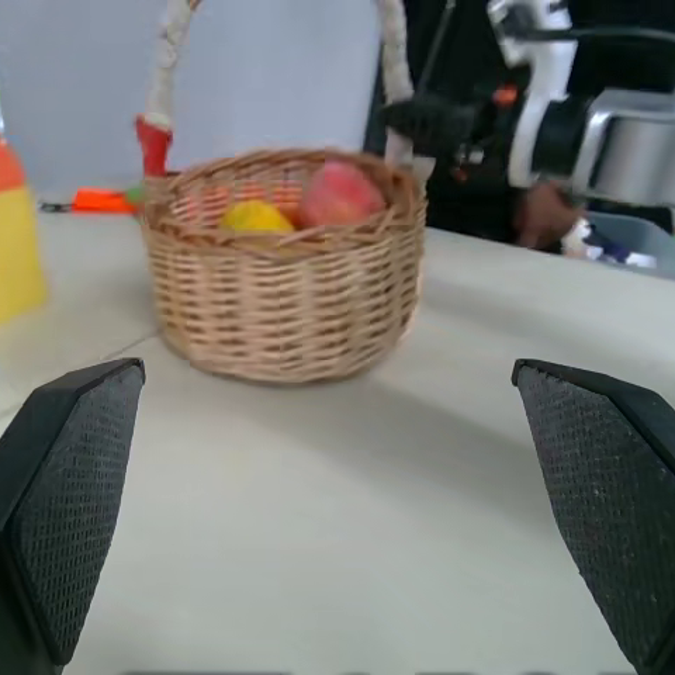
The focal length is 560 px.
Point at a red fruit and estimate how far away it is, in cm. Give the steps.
Position in the image: (341, 196)
Endpoints: (304, 195), (378, 189)
Span in the image = √((378 − 304)² + (195 − 189)²) = 74 px
True span ≈ 5.3 cm
Distance from the camera = focal length × true span ÷ span in the image = 560 × 5.3 ÷ 74 = 40.1 cm
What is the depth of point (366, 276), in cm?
32.6
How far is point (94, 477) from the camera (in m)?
0.08
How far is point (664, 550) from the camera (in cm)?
6.3
